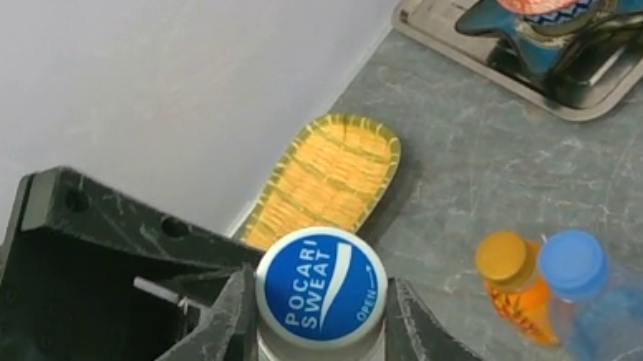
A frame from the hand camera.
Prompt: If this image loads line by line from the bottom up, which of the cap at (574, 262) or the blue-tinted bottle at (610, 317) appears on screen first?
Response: the blue-tinted bottle

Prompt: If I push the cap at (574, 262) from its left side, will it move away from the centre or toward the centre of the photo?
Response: away from the centre

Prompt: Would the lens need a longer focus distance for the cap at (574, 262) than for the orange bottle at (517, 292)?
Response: no

